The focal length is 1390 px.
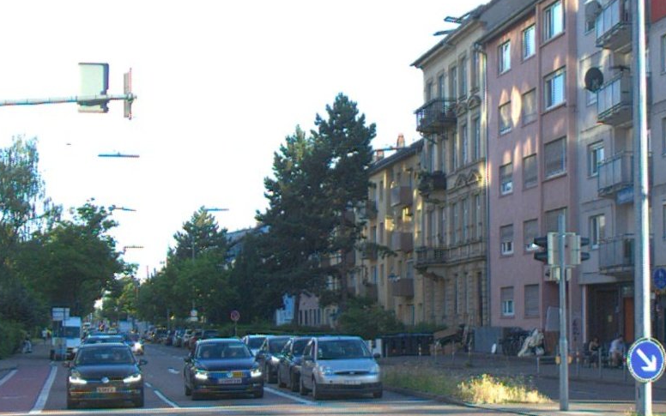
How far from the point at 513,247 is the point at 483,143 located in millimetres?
6967

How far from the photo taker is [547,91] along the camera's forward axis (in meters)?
61.9

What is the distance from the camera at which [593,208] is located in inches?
2238

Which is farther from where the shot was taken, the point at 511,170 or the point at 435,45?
the point at 435,45

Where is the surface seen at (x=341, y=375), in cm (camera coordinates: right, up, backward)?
(20, -380, -3283)

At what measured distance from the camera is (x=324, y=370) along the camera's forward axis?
32.7 metres

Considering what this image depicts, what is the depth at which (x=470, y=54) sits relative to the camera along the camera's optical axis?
7263 cm

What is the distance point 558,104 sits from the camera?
193 feet

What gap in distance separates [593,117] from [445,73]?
25.3 m

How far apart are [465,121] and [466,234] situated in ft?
18.9

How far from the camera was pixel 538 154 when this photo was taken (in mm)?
62154

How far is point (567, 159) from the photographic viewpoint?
192ft

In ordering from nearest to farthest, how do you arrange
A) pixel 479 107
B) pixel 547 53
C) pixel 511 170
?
pixel 547 53 → pixel 511 170 → pixel 479 107

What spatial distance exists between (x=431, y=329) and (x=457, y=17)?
51.7 feet

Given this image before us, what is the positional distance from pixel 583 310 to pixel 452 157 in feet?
65.9

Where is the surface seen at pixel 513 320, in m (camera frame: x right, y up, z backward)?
(8.61, -5.12, -66.07)

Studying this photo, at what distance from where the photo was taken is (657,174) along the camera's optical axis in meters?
49.6

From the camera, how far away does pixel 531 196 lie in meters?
62.2

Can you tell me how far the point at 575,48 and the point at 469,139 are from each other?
1634 centimetres

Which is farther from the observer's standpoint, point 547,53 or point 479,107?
point 479,107

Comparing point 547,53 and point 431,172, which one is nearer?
point 547,53

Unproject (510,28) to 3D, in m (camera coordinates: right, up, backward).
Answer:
(8.47, 8.14, -66.93)

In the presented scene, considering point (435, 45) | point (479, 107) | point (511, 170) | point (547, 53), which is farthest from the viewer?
point (435, 45)
